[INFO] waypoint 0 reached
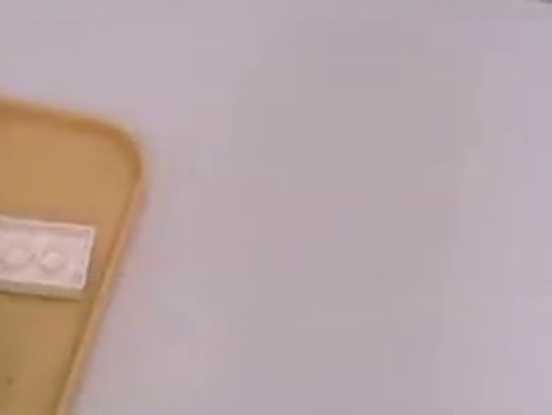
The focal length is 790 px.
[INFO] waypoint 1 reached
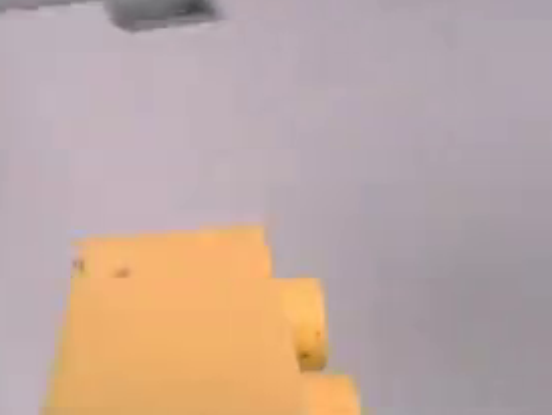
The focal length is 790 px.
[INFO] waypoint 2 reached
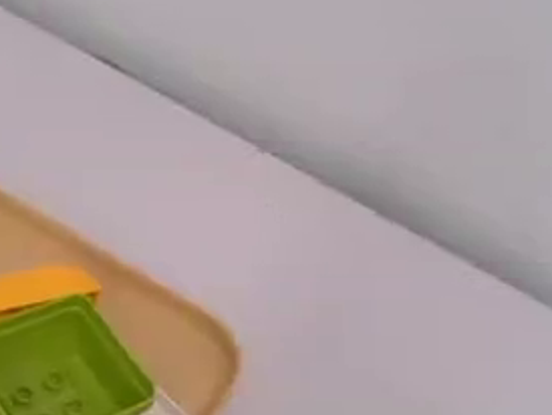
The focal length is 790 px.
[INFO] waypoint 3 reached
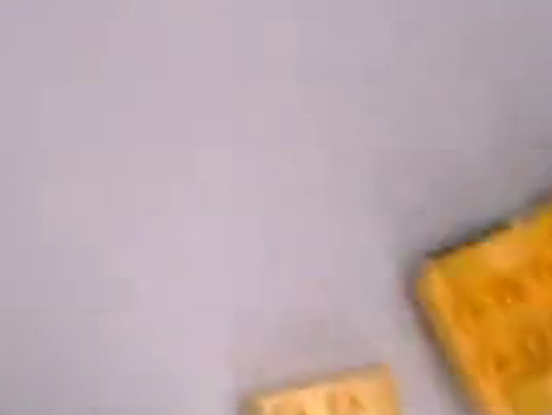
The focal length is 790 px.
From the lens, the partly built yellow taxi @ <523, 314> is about 24.8 cm away.
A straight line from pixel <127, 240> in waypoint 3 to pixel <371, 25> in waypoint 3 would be 11.6 cm long.
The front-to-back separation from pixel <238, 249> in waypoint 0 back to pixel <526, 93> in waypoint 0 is 8.2 cm.
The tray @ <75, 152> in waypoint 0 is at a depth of 37.9 cm.
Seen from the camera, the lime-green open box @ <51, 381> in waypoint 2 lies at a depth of 33.9 cm.
